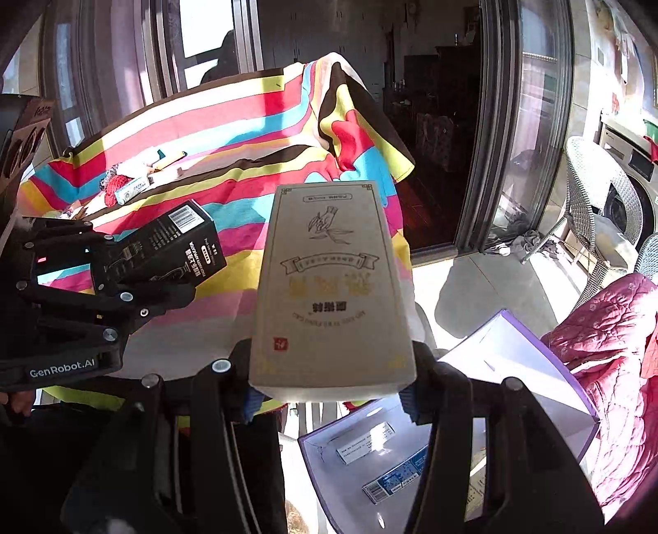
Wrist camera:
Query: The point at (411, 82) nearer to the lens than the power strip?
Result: not in frame
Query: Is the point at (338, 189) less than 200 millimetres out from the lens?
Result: yep
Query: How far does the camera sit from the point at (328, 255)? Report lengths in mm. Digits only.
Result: 86
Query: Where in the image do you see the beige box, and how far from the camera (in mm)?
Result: (333, 279), 81 millimetres
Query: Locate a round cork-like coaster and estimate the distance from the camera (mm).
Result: not in this picture
